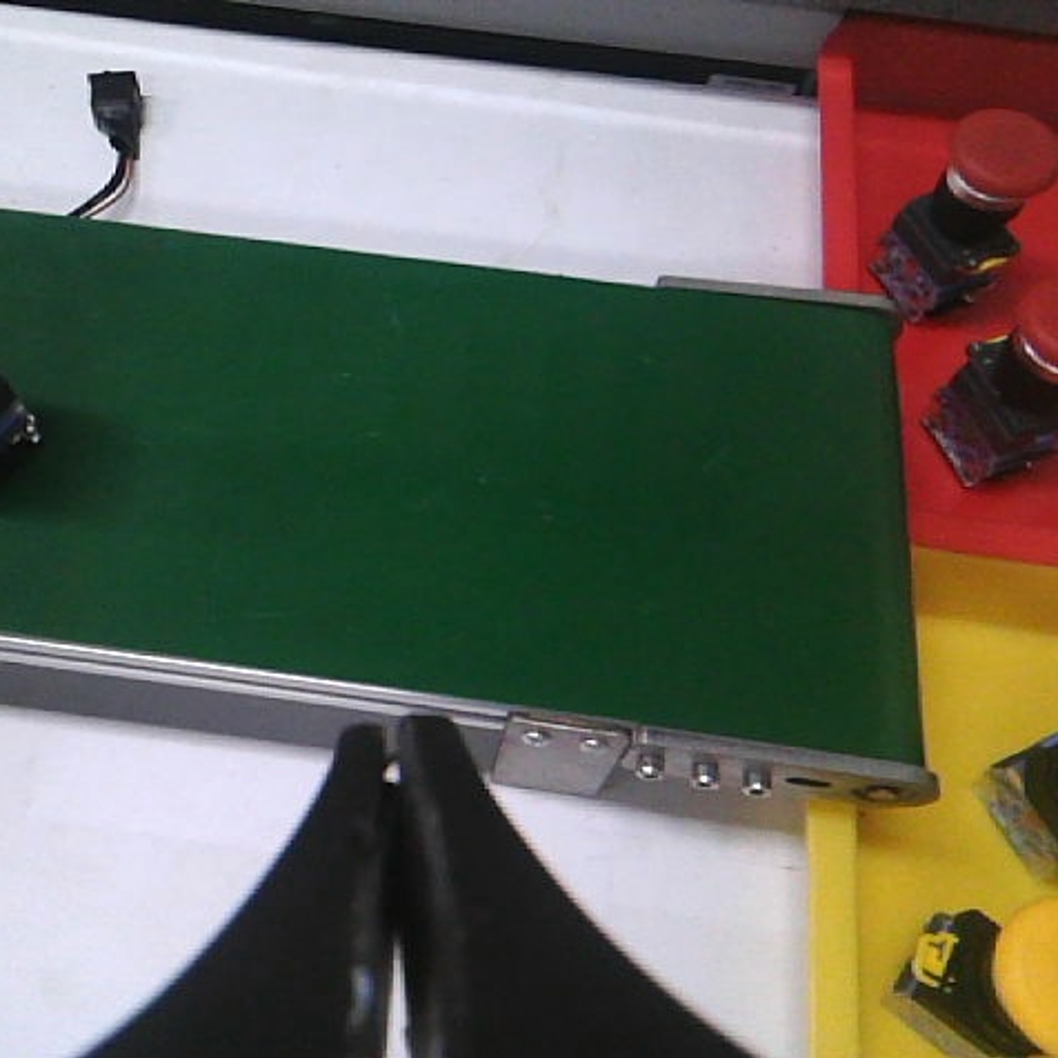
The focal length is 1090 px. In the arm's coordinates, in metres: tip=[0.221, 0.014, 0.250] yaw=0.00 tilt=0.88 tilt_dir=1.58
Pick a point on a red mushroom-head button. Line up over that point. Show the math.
Red mushroom-head button: pixel (1005, 156)
Where the gripper would land: (432, 995)
Error right in the picture ≈ 0.199 m
Error up in the picture ≈ 0.255 m
Picture right, in the arm's axes = (cos(yaw), sin(yaw)) = (cos(0.00), sin(0.00)) = (1.000, 0.000)
Picture up, in the arm's axes = (-sin(yaw), cos(yaw)) = (0.000, 1.000)
Move = error right × picture right + error up × picture up = 0.199 × (1.000, 0.000) + 0.255 × (0.000, 1.000) = (0.199, 0.255) m
Goal = tip + move = (0.221, 0.014) + (0.199, 0.255) = (0.420, 0.269) m
Distance to move = √(0.199² + 0.255²) = 0.323 m
Lined up before moving (within 0.02 m)? 0.323 ≥ 0.02, so no
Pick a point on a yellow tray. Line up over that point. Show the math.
Yellow tray: pixel (1014, 634)
Where the gripper would land: (432, 995)
Error right in the picture ≈ 0.199 m
Error up in the picture ≈ 0.117 m
Picture right, in the arm's axes = (cos(yaw), sin(yaw)) = (cos(0.00), sin(0.00)) = (1.000, 0.000)
Picture up, in the arm's axes = (-sin(yaw), cos(yaw)) = (0.000, 1.000)
Move = error right × picture right + error up × picture up = 0.199 × (1.000, 0.000) + 0.117 × (0.000, 1.000) = (0.199, 0.117) m
Goal = tip + move = (0.221, 0.014) + (0.199, 0.117) = (0.420, 0.131) m
Distance to move = √(0.199² + 0.117²) = 0.231 m
Lined up before moving (within 0.02 m)? 0.231 ≥ 0.02, so no
